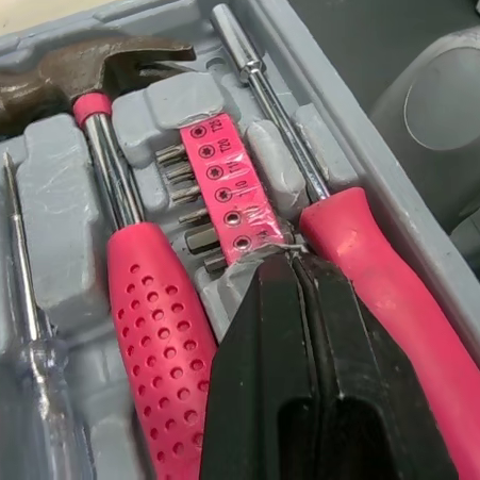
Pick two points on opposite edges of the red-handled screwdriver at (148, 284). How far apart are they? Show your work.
True span: about 1.9 cm
Opposite edges: (109, 294), (187, 275)
Apparent span = sqrt((187 - 109)^2 + (294 - 275)^2) = 80 px
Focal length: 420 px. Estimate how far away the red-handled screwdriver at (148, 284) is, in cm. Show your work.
Distance from the camera = focal length * true span / apparent span = 420 * 1.9 / 80 = 10.0 cm
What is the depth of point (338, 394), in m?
0.058
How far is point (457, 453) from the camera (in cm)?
7.3
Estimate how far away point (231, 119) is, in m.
0.114
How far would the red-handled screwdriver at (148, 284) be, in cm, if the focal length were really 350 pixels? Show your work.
Distance from the camera = focal length * true span / apparent span = 350 * 1.9 / 80 = 8.3 cm
